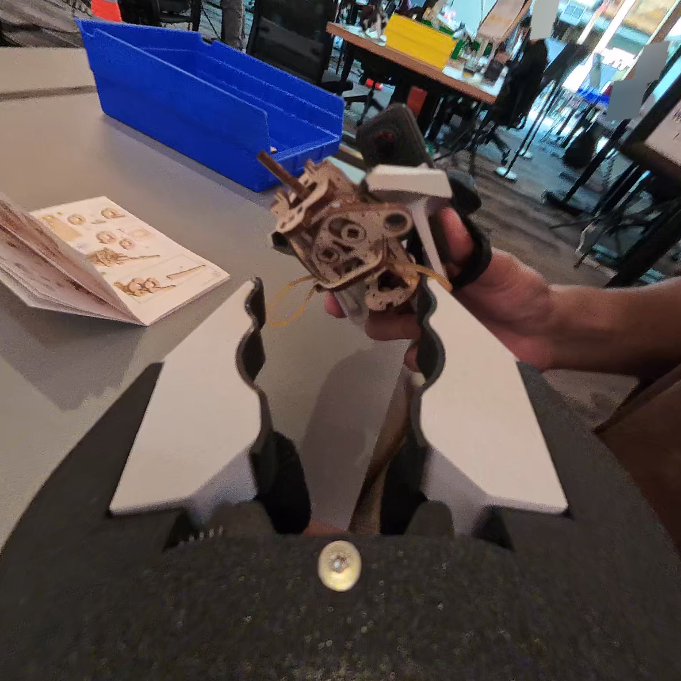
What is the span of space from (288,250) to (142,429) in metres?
0.10

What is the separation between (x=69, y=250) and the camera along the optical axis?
0.696 feet

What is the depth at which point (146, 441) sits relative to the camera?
0.07m

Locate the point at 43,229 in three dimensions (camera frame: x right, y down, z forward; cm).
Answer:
(-17.7, -6.7, 21.2)

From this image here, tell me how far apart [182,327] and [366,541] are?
262 mm

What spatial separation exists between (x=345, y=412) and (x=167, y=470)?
20.9cm

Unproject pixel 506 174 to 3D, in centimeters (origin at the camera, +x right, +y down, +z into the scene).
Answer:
(162.2, -163.4, 335.1)

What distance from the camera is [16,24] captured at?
7.663ft

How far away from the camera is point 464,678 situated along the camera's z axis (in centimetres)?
4.3

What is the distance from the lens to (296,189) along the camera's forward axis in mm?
134

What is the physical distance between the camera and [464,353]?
0.10m

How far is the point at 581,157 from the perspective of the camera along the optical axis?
4548 mm

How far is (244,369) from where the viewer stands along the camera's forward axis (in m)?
0.09

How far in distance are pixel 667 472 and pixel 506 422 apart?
0.23 meters

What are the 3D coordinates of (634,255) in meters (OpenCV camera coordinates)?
(0.400, -0.118, 0.471)

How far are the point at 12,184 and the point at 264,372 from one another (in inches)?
12.25

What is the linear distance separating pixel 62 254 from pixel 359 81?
3837 millimetres

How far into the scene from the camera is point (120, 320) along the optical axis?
0.802 ft
